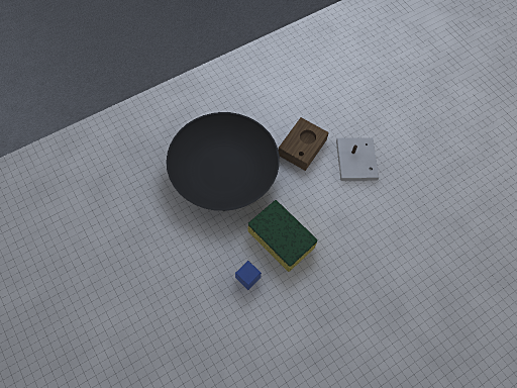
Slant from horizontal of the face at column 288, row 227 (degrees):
0°
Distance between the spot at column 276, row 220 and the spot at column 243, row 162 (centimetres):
13 cm
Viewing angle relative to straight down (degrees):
26°
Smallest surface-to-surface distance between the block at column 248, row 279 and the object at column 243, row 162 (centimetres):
8 cm
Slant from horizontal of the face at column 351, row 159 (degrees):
0°
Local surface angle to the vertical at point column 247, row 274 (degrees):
89°
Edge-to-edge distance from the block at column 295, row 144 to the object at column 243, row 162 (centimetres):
1 cm
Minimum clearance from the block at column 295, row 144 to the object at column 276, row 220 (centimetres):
8 cm
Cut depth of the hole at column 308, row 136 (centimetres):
1 cm
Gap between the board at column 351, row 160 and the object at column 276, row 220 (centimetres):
11 cm
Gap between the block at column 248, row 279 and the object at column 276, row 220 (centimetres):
4 cm
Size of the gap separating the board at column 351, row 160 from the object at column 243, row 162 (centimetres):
11 cm
